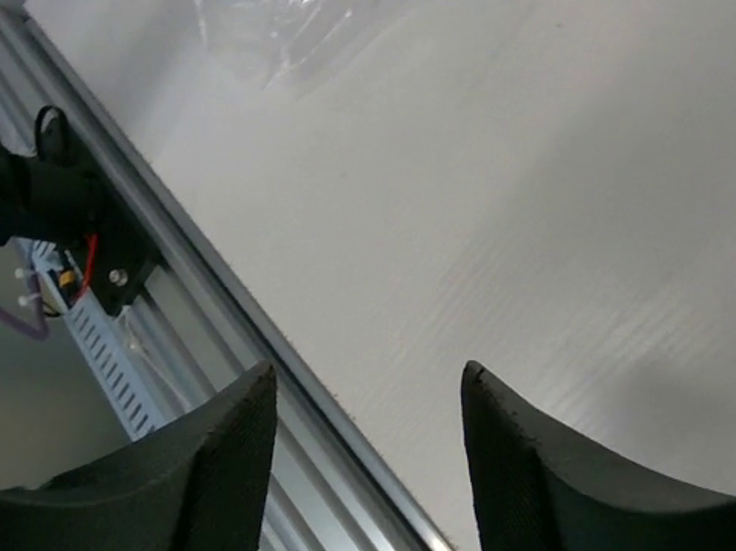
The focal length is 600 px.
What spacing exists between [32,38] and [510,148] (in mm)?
527

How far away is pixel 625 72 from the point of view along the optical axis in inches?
11.67

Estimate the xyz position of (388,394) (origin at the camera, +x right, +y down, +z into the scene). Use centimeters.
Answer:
(1.1, 6.7, 34.2)

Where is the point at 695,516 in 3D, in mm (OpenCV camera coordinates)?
(25, 19, 44)

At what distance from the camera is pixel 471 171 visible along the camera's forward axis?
0.332 metres

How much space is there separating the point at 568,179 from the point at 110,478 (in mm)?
278

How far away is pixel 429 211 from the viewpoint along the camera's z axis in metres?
0.342

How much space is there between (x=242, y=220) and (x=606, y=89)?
24.6cm

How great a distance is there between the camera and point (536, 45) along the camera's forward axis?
0.322 metres

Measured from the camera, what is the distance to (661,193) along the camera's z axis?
0.281m

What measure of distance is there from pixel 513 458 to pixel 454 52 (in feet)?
0.982

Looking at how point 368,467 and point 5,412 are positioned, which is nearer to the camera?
point 368,467

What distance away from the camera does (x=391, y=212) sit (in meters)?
0.355

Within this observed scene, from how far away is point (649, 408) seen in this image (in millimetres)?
272

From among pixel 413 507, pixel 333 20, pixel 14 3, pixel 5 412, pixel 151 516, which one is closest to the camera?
pixel 151 516

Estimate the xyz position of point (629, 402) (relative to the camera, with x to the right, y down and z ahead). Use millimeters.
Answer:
(124, 59, 276)

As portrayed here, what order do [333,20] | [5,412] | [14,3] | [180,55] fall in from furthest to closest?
[14,3]
[5,412]
[180,55]
[333,20]

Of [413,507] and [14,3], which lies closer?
[413,507]

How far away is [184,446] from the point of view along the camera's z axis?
3.37 inches

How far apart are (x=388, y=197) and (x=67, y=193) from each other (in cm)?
26.6

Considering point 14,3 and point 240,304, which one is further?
point 14,3

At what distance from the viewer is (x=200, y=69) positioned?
1.495 feet

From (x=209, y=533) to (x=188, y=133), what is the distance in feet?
1.356
